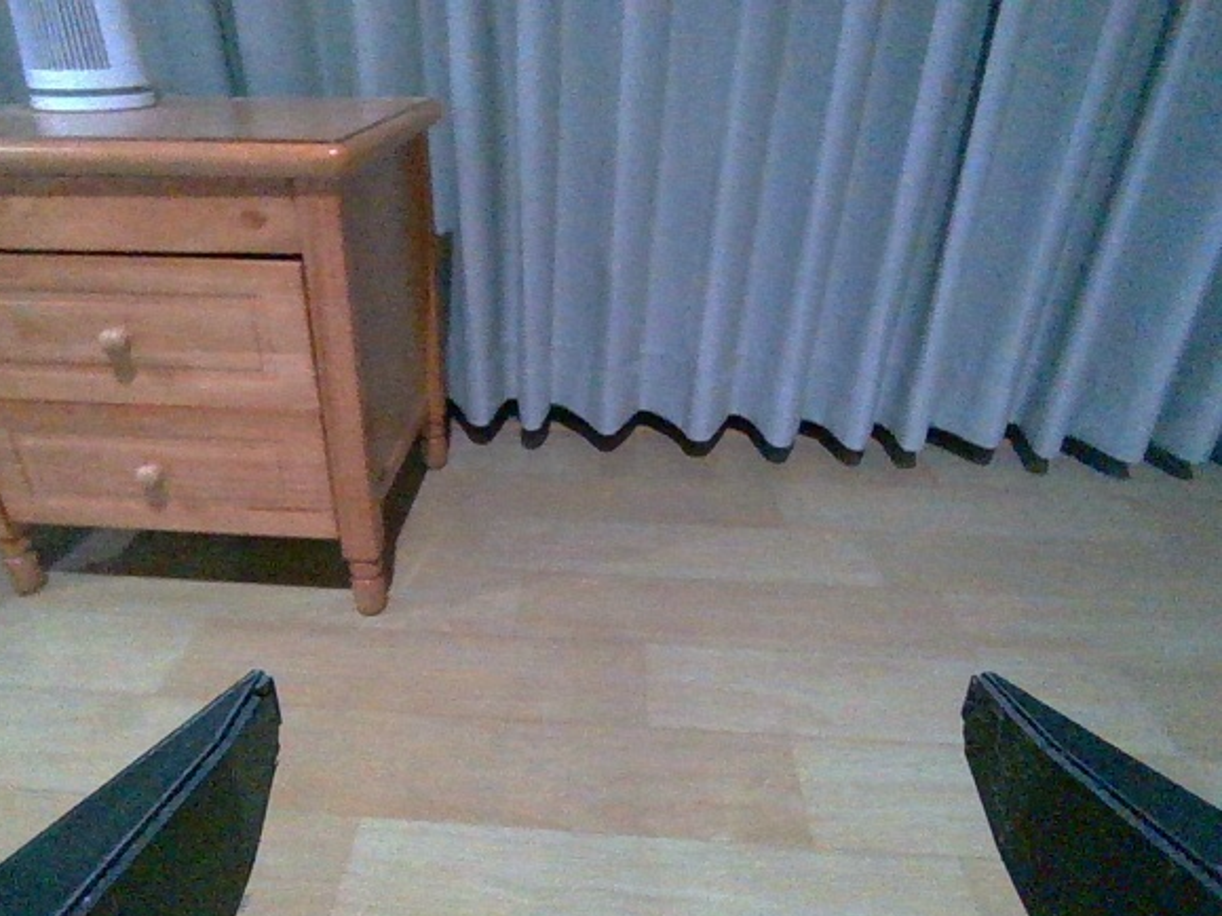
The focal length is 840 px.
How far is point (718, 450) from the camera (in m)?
1.325
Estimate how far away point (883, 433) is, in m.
1.352
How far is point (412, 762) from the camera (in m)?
0.792
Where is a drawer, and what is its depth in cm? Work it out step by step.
Position in the image: (47, 328)
Opposite edges: (111, 402), (115, 256)
Apparent span = √((115 − 111)² + (402 − 256)²) = 146 px
Actual span ≈ 13.9 cm
Distance from the camera = focal length × actual span / apparent span = 840 × 13.9 / 146 = 80.0 cm
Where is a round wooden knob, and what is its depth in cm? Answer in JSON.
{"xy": [112, 338], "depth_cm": 77.2}
